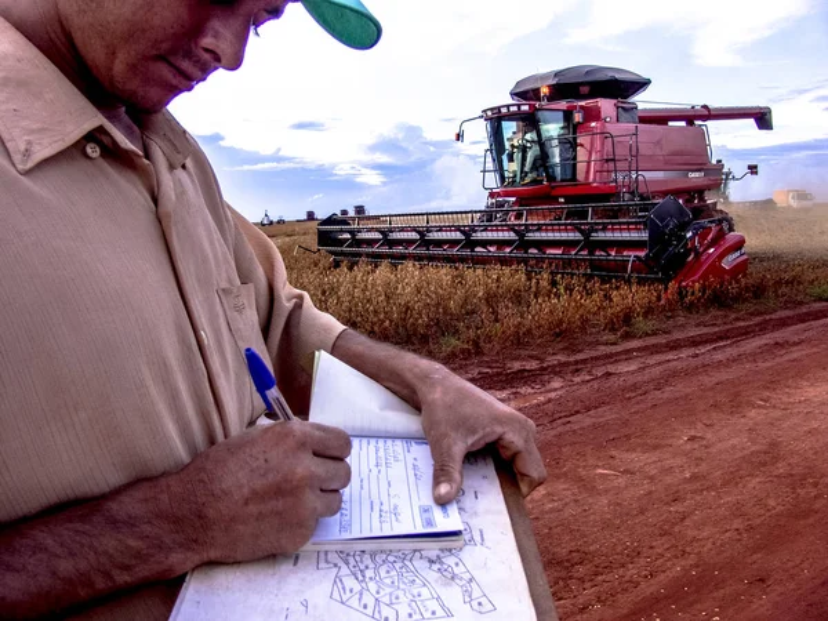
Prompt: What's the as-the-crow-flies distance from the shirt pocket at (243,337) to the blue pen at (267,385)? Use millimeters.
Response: The distance is about 80 millimeters.

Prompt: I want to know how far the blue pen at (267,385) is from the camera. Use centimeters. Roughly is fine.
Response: That's 93 centimeters.

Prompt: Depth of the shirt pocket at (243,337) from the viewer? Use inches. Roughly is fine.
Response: It's roughly 39 inches from the lens.

